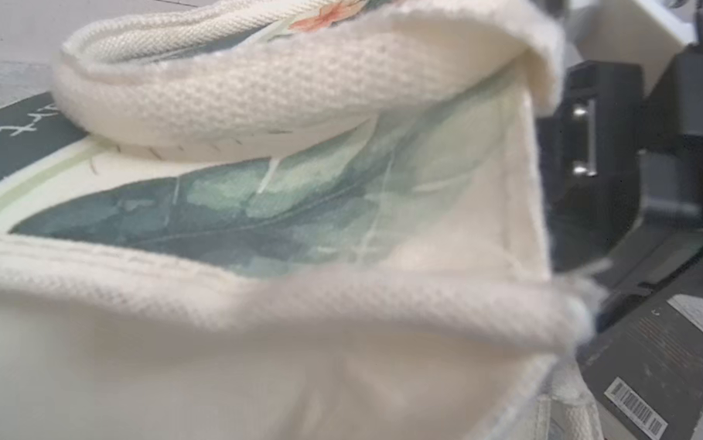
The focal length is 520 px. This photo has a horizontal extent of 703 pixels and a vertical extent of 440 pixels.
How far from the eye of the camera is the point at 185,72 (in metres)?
0.12

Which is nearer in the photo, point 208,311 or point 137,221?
point 208,311

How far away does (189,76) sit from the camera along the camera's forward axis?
124mm

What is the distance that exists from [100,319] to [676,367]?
0.48 metres

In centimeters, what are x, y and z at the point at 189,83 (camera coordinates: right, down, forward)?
(-4.1, -3.2, 12.4)

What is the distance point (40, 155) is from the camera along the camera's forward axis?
133mm

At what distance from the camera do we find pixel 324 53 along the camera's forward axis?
11.1 centimetres

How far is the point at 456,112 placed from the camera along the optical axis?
107 millimetres

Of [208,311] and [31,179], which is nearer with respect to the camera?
[208,311]

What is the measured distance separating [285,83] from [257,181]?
2.2 cm

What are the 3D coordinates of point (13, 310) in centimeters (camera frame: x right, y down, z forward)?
(-7.1, 1.7, 10.2)

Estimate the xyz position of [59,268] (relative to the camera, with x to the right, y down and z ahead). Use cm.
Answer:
(-5.6, 0.9, 9.4)

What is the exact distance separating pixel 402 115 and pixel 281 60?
30 mm

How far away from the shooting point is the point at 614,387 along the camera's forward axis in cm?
39.8

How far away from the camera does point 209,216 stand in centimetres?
11.6

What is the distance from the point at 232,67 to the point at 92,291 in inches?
2.26

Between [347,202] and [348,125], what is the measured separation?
19 mm

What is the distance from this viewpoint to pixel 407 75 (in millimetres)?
111

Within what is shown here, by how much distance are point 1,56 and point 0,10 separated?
0.05 m

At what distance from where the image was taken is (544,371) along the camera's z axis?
0.08 m
